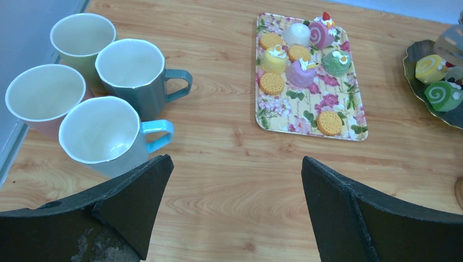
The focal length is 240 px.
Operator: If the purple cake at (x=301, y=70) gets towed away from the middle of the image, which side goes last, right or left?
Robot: left
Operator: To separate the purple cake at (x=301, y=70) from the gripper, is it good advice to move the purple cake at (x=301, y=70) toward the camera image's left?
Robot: no
